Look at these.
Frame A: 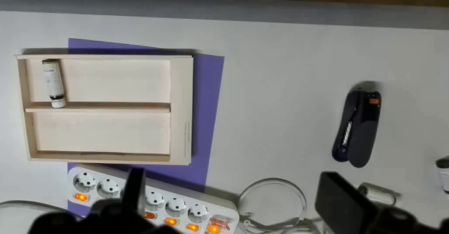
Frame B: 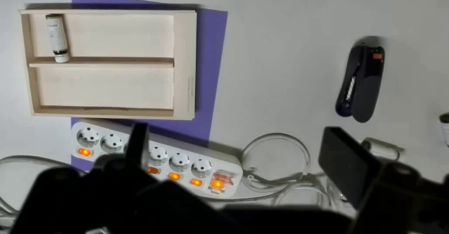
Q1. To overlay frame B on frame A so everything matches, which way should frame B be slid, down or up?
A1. down

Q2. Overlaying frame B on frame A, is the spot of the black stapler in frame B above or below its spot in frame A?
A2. above

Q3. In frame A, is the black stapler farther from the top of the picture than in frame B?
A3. yes

